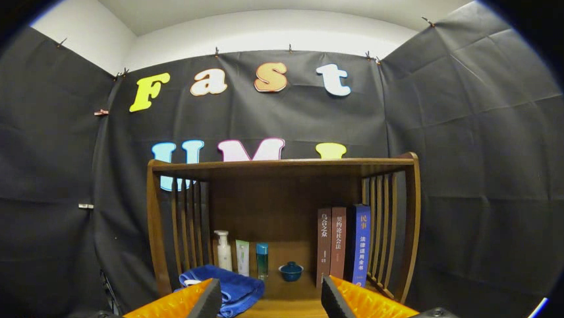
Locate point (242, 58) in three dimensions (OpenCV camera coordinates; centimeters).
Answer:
(-27.7, -87.7, 143.9)

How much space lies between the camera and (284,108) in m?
1.280

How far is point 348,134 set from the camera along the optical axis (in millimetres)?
1230

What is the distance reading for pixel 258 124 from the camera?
123.8 centimetres

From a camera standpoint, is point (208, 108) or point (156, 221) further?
point (208, 108)

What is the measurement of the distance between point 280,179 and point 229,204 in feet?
0.688

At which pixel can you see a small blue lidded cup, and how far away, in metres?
(292,270), 0.549 metres

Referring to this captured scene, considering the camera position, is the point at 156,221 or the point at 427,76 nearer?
the point at 156,221

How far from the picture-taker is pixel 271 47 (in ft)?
5.027

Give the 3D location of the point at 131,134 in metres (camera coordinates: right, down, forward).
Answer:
(-0.976, -0.230, 1.165)

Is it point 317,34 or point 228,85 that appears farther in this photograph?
point 317,34

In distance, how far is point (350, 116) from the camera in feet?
4.179

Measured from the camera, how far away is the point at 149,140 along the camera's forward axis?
1165 millimetres

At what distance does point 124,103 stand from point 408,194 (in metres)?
1.739

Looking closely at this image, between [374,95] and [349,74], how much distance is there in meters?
0.251

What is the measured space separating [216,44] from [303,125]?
1172mm

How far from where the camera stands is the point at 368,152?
1.194 meters

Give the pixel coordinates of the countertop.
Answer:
[292,306]

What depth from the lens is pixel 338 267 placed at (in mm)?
501

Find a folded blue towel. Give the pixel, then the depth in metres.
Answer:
(228, 288), 0.397 metres
